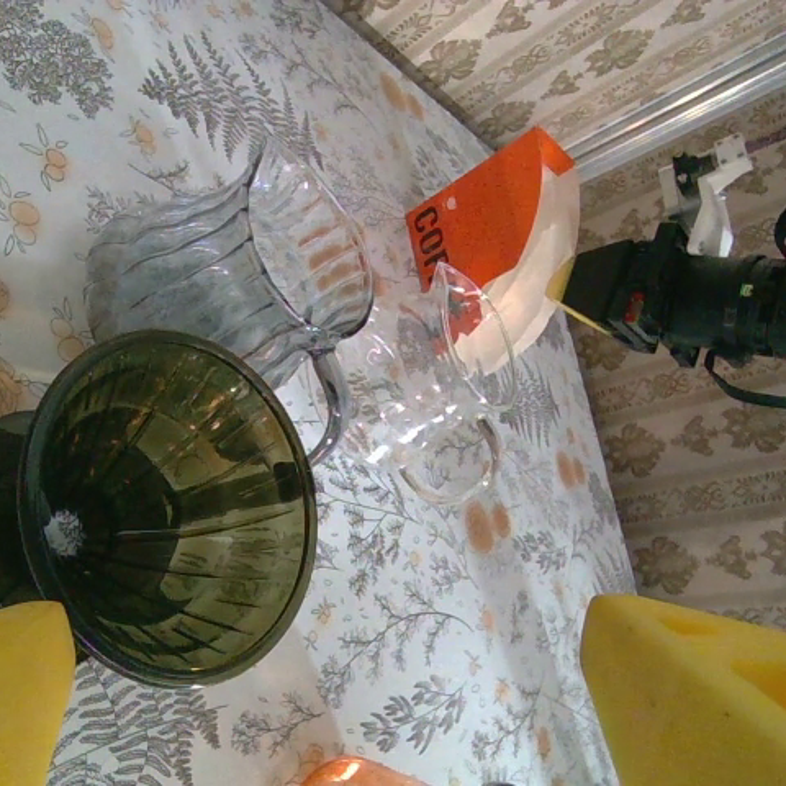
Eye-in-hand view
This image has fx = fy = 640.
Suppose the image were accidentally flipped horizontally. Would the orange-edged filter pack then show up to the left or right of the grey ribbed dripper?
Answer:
left
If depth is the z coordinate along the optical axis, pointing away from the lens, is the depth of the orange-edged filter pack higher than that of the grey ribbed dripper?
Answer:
yes
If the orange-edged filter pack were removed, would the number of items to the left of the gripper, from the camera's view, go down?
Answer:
no
